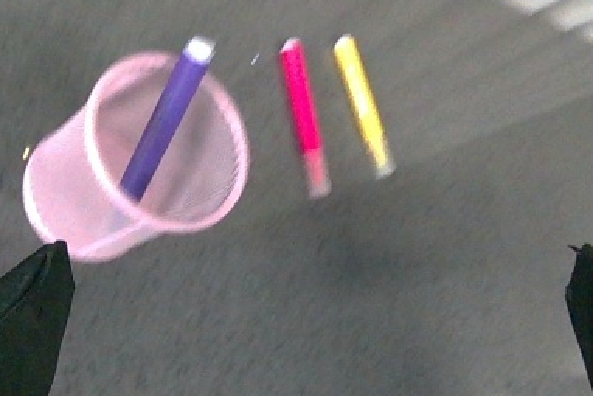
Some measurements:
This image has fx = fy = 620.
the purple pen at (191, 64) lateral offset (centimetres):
4.0 to the left
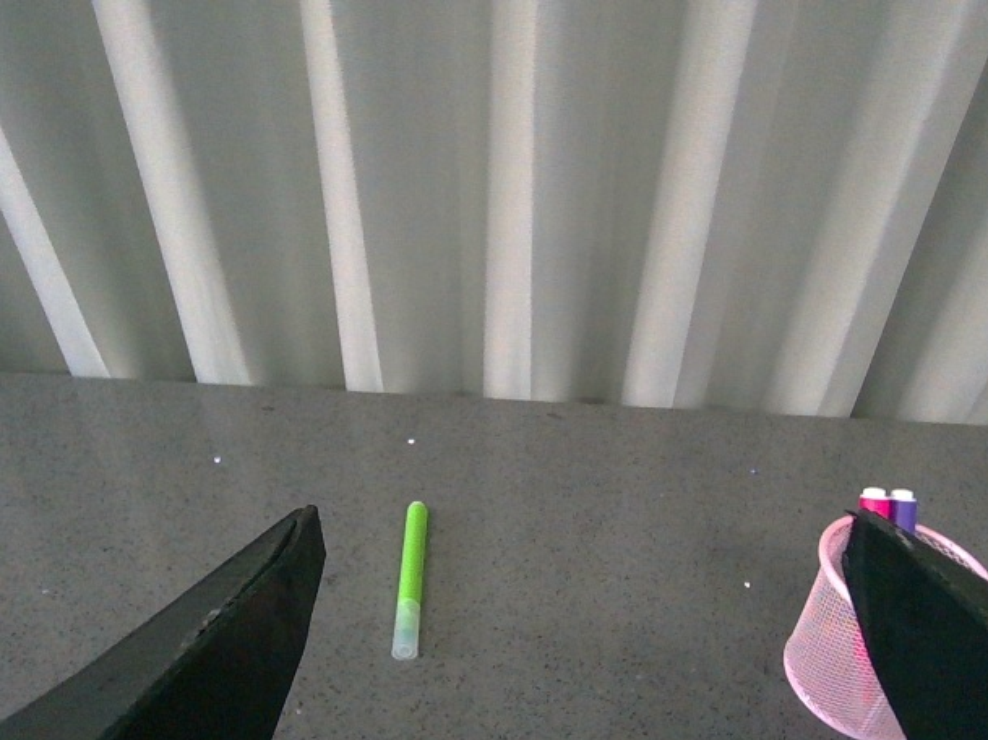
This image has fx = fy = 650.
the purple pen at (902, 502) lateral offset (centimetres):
20.9 to the right
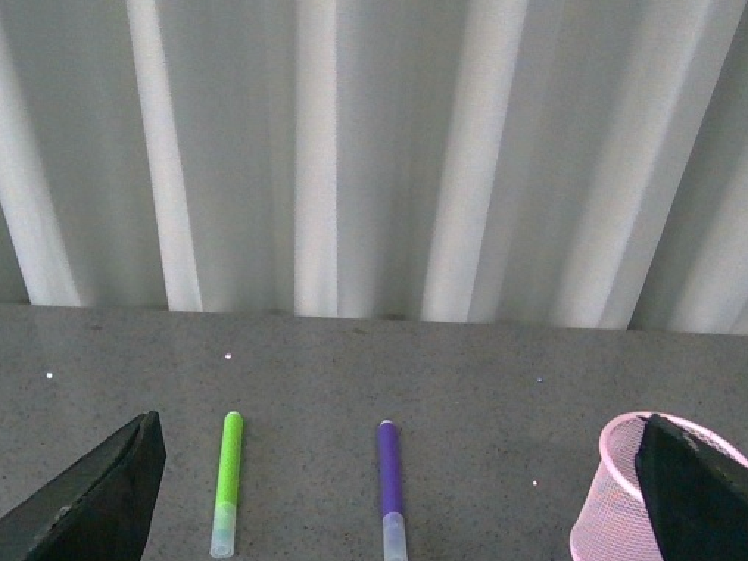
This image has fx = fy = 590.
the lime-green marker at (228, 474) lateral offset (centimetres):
9.4 to the left
